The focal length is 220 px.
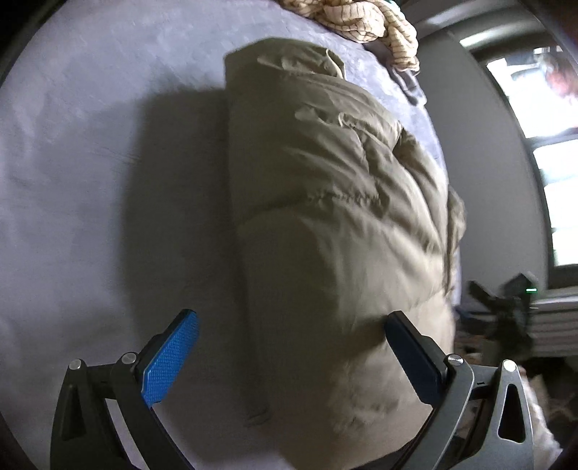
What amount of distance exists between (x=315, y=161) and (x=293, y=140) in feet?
0.065

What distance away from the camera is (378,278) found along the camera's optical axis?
11.4cm

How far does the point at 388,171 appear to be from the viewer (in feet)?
0.422

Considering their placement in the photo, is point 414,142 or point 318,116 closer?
point 318,116

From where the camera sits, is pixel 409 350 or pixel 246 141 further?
pixel 246 141

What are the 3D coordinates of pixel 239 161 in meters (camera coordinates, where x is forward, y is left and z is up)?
(0.143, 0.036, 0.059)

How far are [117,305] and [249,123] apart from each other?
0.160 m

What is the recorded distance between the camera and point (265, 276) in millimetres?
128

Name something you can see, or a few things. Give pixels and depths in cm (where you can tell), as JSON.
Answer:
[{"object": "window", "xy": [556, 180]}, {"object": "khaki puffer jacket", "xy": [325, 216], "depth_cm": 11.5}, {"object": "lavender bedspread", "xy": [90, 180]}]

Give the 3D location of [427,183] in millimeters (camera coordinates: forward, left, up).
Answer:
(160, -117, 55)

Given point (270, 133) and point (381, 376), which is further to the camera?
point (270, 133)

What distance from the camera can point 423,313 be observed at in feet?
0.438

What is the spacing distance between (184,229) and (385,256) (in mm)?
145

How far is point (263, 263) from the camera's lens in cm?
12.9

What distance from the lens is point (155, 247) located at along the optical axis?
14.5 cm

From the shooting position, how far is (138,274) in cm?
13.3

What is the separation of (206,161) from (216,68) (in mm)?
133

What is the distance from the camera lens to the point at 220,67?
0.622 ft
